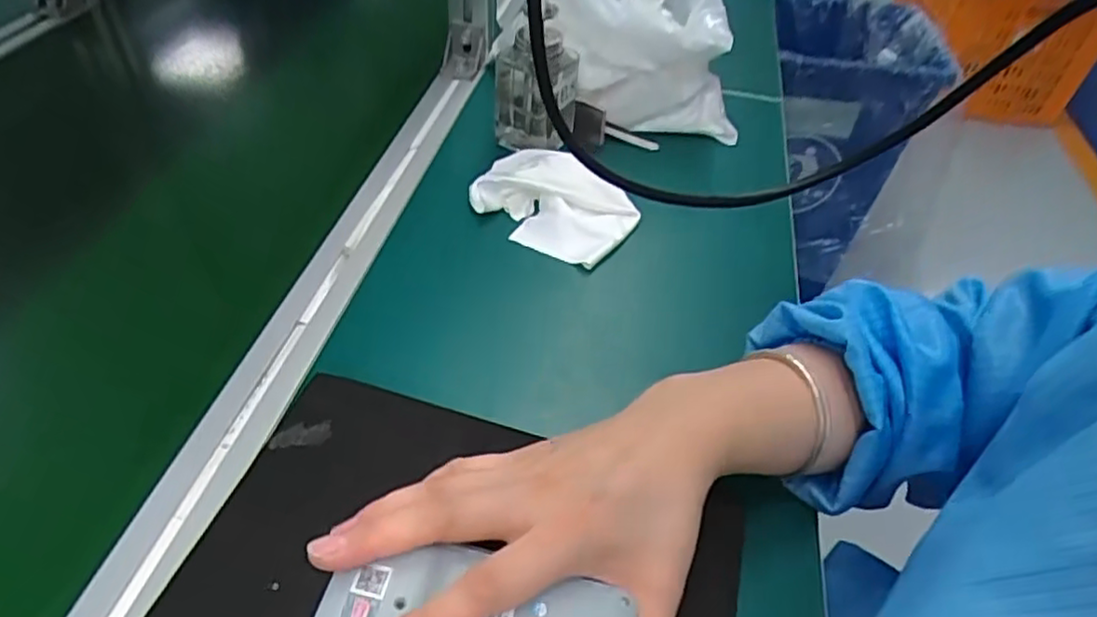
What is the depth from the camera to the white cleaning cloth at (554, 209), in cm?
52.9
